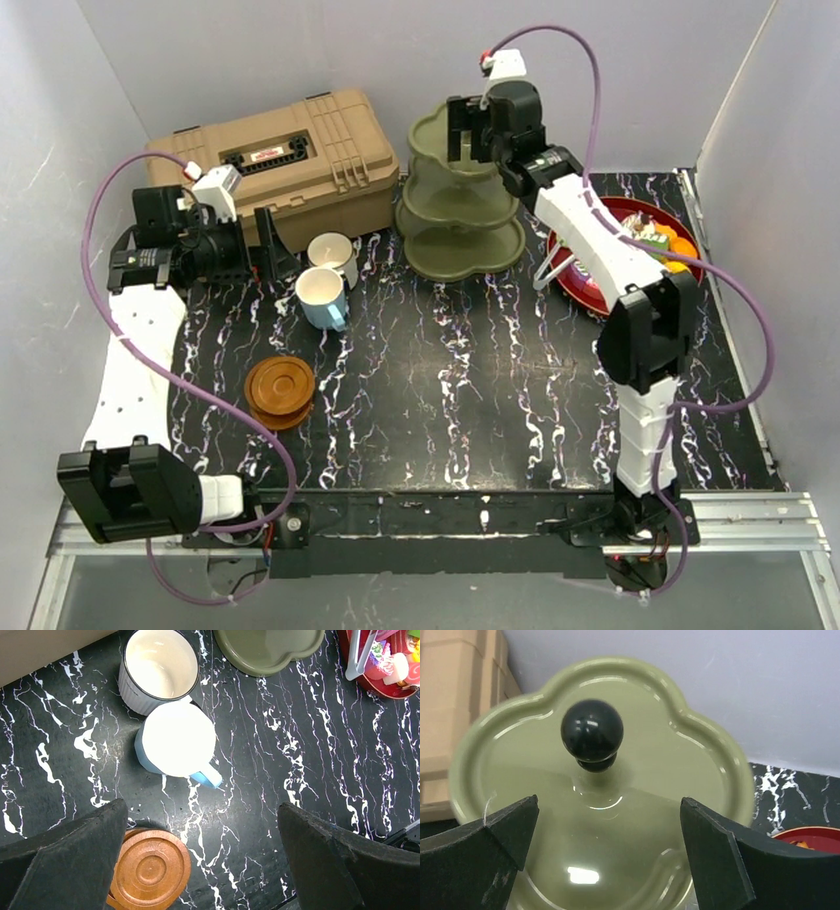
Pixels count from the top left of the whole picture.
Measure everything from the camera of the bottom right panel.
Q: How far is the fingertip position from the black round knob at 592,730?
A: 0.052 m.
